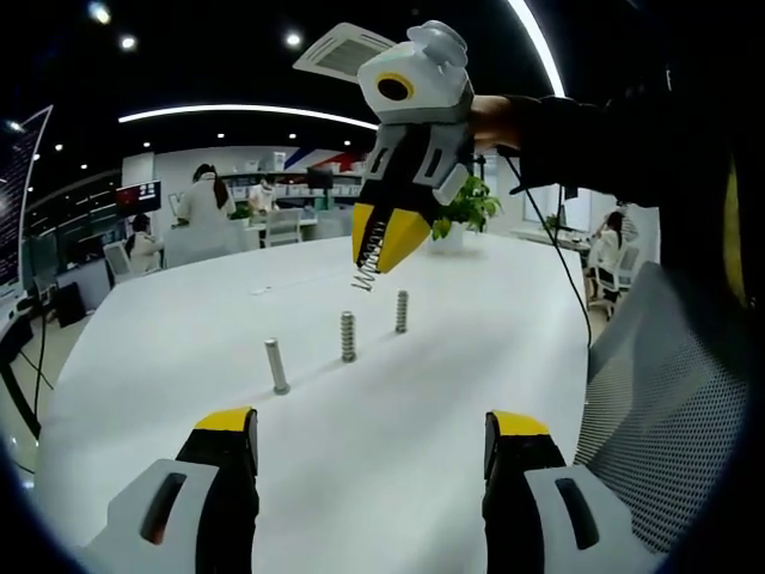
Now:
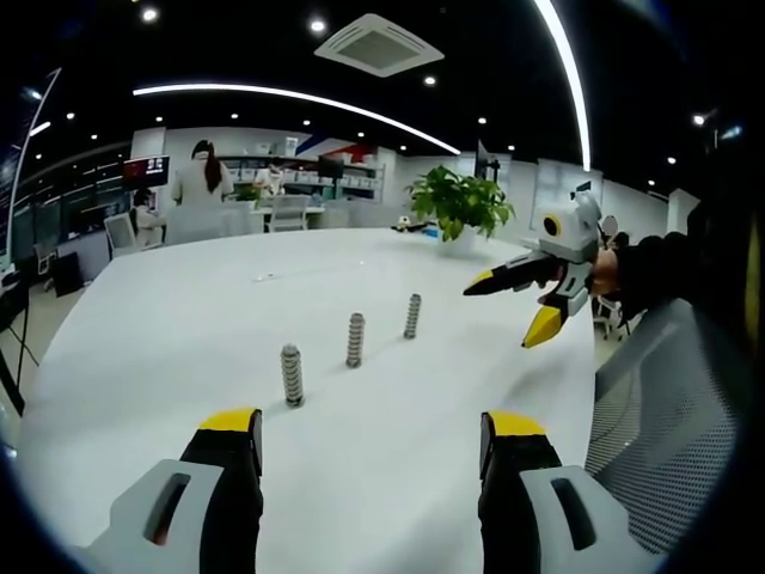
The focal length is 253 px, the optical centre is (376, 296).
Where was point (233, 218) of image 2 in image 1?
[229, 236]
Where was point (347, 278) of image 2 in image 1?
[341, 283]
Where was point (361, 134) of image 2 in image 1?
[347, 142]
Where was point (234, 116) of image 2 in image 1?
[221, 136]
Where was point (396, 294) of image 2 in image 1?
[387, 295]
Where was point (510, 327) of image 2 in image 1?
[500, 314]
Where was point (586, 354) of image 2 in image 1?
[577, 335]
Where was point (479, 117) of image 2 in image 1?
hidden
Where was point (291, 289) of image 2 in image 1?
[288, 299]
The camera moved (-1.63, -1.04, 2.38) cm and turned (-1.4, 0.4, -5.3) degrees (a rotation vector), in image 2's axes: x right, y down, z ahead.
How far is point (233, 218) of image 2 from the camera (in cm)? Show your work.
In image 1: (229, 236)
Lens distortion: too large to triangulate
Depth: about 106.8 cm
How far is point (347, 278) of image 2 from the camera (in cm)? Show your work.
In image 1: (341, 283)
Lens distortion: small
Corrected for the turn = (341, 283) rotated by (1.4, -0.4, 5.3) degrees = (341, 274)
Parallax in x = 341 - 347 = -6 px, too small to triangulate
Depth: about 54.4 cm
